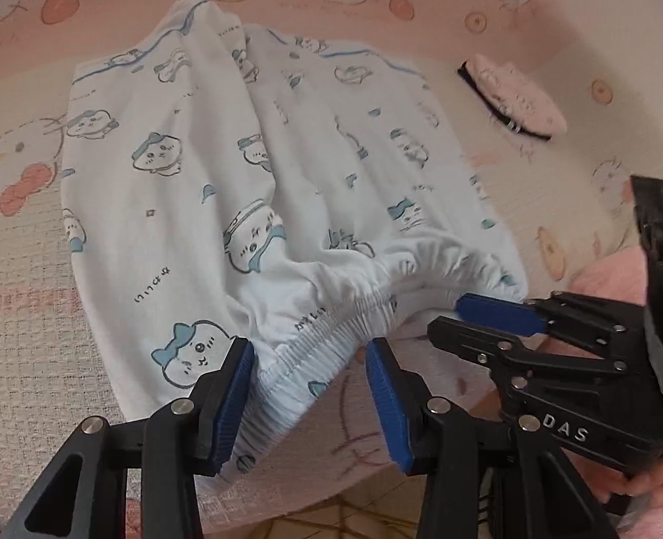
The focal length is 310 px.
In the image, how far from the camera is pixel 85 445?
0.05 meters

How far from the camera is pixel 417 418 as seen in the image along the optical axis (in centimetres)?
6.8

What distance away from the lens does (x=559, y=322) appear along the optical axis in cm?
14.9

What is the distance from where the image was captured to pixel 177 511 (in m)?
0.04

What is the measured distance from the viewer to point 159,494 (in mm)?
40
